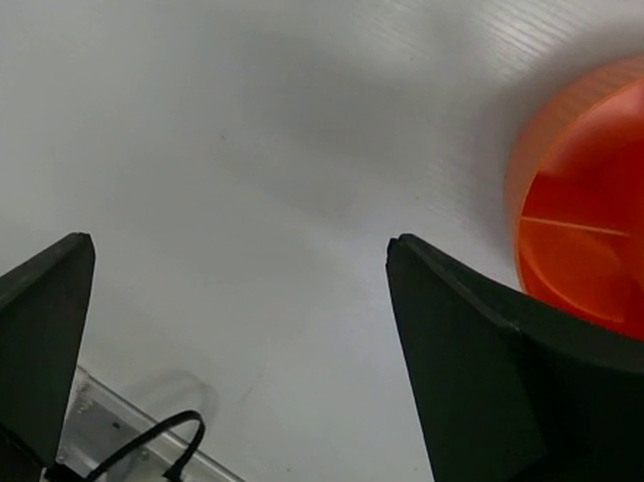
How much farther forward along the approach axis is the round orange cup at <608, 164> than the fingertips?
10.9 centimeters
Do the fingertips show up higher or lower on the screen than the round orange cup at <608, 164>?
lower
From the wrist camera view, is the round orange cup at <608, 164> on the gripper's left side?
no
